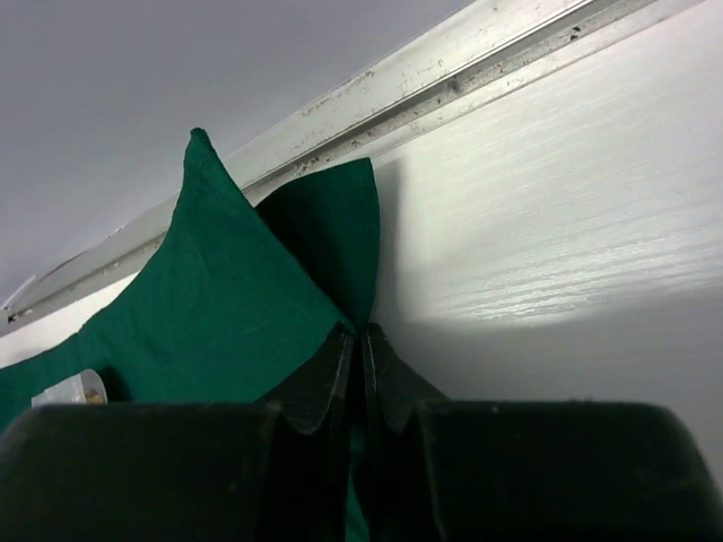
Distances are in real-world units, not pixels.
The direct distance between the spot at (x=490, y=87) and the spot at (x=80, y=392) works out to 28.6 centimeters.
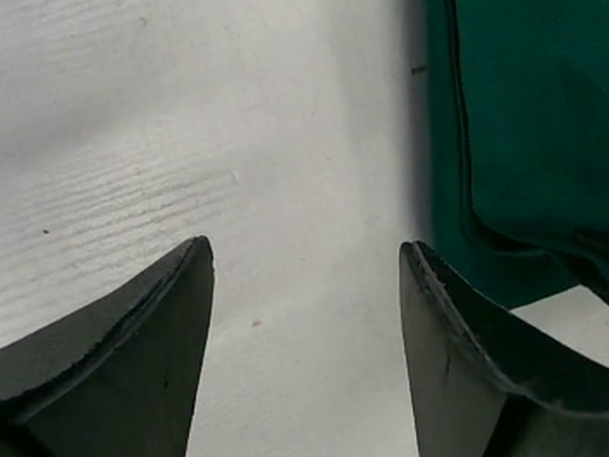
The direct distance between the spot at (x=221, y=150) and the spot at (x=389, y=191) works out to 7.6 centimeters.
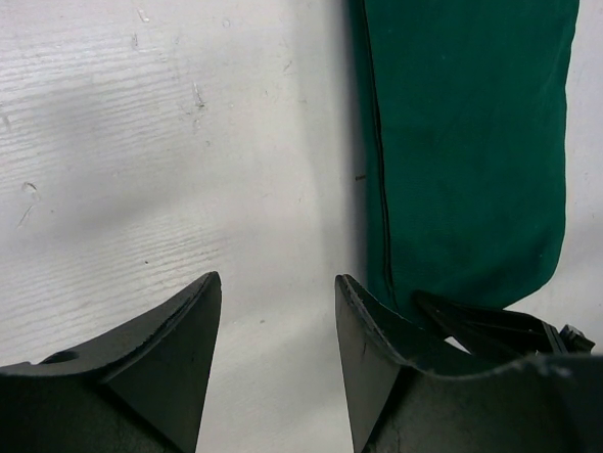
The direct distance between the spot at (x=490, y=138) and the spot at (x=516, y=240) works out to 8.7 centimeters.
